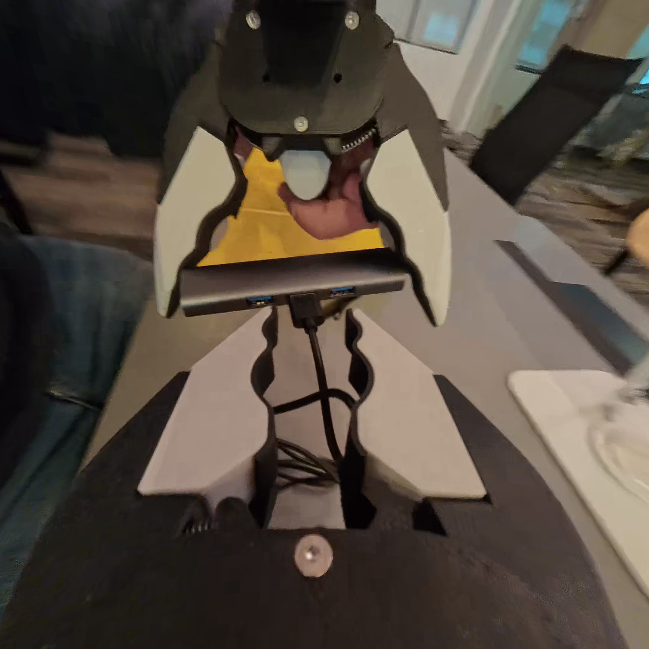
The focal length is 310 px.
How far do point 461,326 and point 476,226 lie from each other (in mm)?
354

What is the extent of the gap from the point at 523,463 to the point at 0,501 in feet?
1.049

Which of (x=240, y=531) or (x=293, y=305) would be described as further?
(x=293, y=305)

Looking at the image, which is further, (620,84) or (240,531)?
(620,84)

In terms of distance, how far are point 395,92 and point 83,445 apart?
345 mm

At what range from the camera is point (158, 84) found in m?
0.239

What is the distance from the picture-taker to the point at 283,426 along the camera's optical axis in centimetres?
27.1

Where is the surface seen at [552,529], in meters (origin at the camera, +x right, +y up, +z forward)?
(0.042, -0.038, 0.057)

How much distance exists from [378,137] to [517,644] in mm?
170

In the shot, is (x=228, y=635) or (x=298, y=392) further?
(x=298, y=392)

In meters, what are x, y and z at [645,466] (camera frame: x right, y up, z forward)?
(0.304, -0.136, 0.303)

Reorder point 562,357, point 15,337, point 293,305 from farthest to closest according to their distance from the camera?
point 562,357, point 15,337, point 293,305

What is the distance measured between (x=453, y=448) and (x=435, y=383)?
0.90 inches

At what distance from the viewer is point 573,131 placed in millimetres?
991

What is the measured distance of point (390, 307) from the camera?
0.424 meters

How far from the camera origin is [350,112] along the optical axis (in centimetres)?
14.1

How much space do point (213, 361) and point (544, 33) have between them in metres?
5.998

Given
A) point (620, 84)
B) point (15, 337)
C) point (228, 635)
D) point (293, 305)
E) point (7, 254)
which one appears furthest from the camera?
point (620, 84)

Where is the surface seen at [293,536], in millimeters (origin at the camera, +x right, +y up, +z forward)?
(-5, -35, 50)

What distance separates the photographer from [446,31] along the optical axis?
4248mm

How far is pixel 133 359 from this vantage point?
28.9cm

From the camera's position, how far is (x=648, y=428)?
346mm

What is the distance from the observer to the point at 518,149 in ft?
3.805
